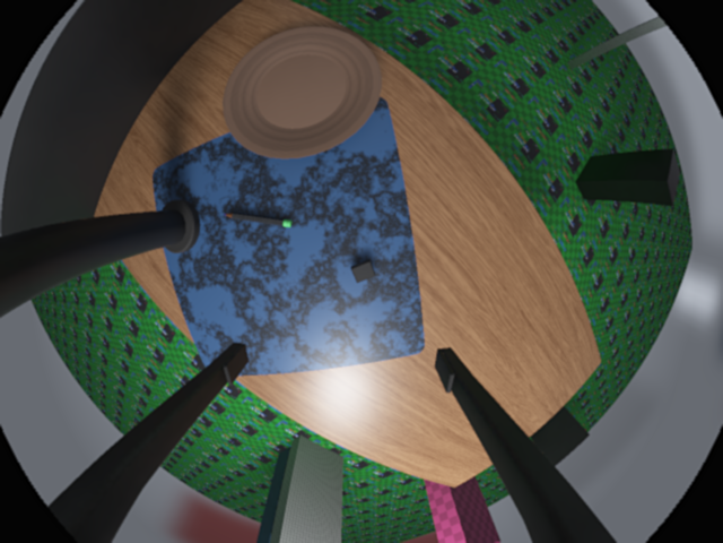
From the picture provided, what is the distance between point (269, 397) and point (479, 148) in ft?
1.92

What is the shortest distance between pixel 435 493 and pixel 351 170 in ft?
5.19

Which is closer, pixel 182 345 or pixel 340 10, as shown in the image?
pixel 340 10

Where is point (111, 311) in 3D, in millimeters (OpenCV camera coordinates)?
(-2211, 354, 1318)

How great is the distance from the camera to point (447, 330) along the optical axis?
1.277ft

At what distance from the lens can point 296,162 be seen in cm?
32.0

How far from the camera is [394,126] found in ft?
1.02

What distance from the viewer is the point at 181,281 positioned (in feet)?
1.17

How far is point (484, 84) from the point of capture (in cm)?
103.7

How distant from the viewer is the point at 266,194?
329mm

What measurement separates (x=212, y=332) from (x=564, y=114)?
7.323 feet

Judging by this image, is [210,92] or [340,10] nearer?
[210,92]

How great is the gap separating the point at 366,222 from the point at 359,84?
21.1 centimetres

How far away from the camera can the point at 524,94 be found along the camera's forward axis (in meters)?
1.04

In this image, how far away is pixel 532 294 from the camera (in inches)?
14.96

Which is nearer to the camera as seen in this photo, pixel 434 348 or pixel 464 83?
pixel 434 348

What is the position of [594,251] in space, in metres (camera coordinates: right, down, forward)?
(1.853, -0.157, 1.303)

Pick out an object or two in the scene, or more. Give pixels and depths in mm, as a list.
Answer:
- plate (302,92): 289 mm
- block (363,270): 343 mm
- pencil (260,218): 328 mm
